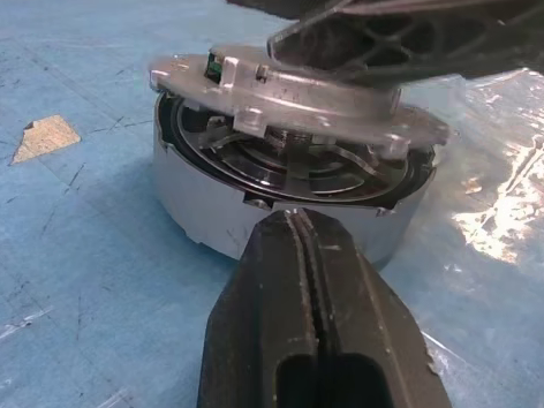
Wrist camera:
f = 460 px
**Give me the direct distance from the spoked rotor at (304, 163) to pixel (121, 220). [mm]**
about 64 millimeters

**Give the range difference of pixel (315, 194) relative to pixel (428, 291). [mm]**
about -25 millimeters

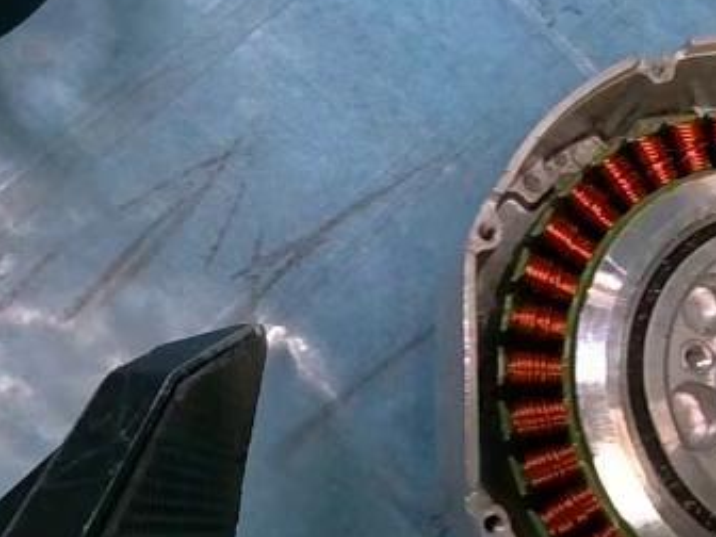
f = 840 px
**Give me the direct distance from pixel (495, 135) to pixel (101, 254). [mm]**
about 67 millimeters

